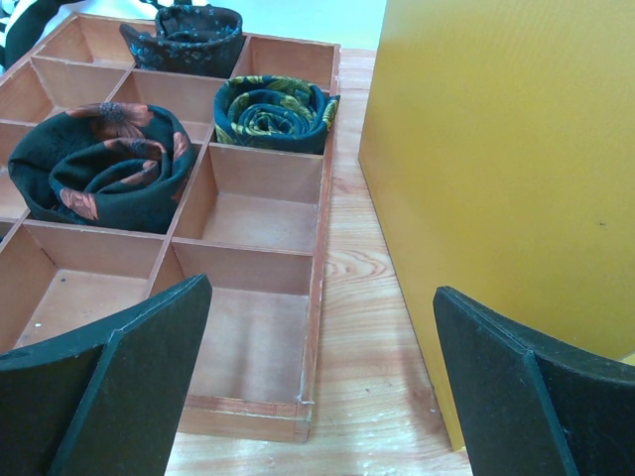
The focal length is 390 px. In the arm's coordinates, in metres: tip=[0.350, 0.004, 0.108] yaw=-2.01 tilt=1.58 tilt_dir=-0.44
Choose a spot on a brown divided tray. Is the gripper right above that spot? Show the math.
Brown divided tray: pixel (248, 227)
Where the gripper would land: (315, 343)
Error right in the image ≈ -0.051 m
Error up in the image ≈ 0.110 m
Image right, in the arm's axes = (cos(yaw), sin(yaw)) = (cos(-2.01), sin(-2.01)) = (-0.425, -0.905)
Image up, in the arm's axes = (-sin(yaw), cos(yaw)) = (0.905, -0.425)
Move = error right × image right + error up × image up = -0.051 × (-0.425, -0.905) + 0.110 × (0.905, -0.425) = (0.121, -0.001) m
Goal = tip + move = (0.350, 0.004) + (0.121, -0.001) = (0.471, 0.003) m
Length of the move = √(0.121² + (-0.001)²) = 0.121 m
Lined up (within 0.02 m)? 0.121 ≥ 0.02, so no
